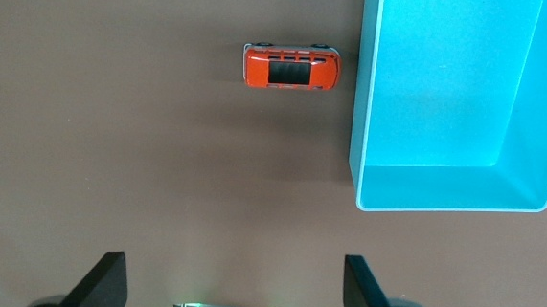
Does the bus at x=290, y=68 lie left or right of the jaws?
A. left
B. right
B.

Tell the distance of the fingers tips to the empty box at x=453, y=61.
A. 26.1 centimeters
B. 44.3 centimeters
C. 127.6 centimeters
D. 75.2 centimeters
B.

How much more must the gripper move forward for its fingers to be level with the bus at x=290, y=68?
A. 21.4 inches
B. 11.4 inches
B.

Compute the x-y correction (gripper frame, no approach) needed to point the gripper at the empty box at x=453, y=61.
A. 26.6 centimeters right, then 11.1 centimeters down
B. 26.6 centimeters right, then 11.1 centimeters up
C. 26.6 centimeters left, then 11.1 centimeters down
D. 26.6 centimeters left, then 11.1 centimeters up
B.

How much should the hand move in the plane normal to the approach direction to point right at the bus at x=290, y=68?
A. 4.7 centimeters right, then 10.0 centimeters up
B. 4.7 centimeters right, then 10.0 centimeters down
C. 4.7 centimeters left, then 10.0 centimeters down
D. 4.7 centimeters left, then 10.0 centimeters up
A.

